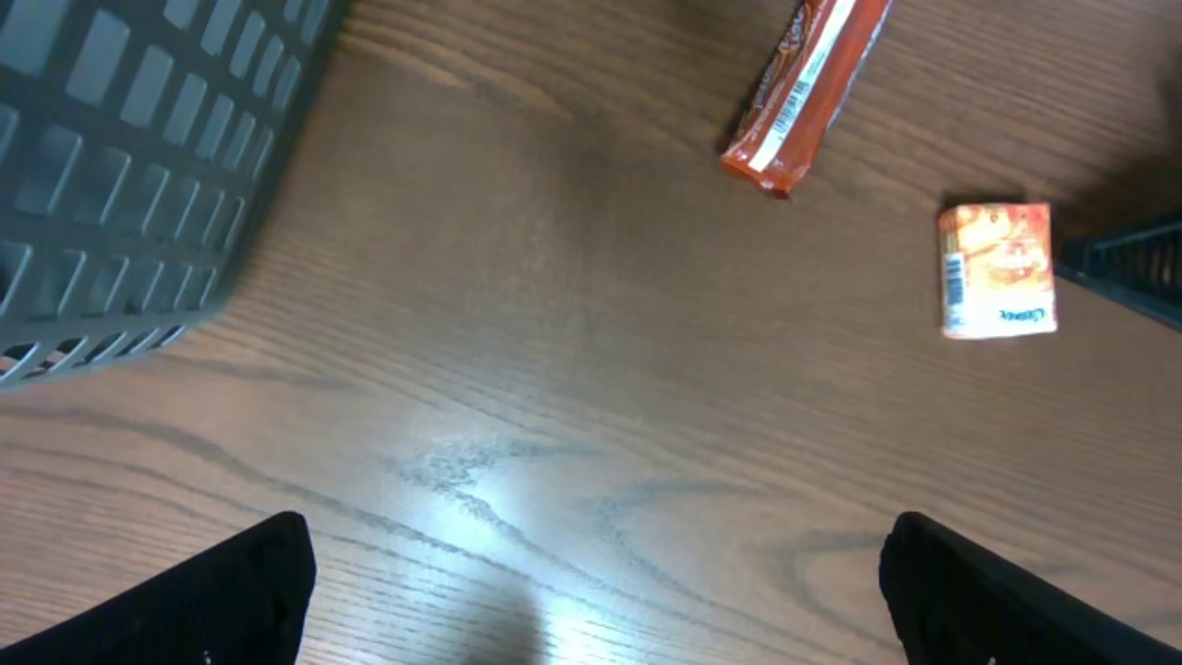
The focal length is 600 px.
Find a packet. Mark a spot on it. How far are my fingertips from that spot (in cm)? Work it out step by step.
Where the fingertips would meet: pixel (588, 546), depth ≈ 9.5 cm
Packet: pixel (826, 43), depth ≈ 32.4 cm
Ahead = object depth − fingertip depth = 32.4 − 9.5 = 22.9 cm
Right of the fingertips ≈ 12.7 cm
Down from the fingertips ≈ -19.2 cm
Total distance = √(ahead² + right² + down²) = √(22.9² + 12.7² + (-19.2)²) = 32.5 cm
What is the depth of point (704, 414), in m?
0.356
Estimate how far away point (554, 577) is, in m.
0.353
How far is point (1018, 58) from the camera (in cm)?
36.4
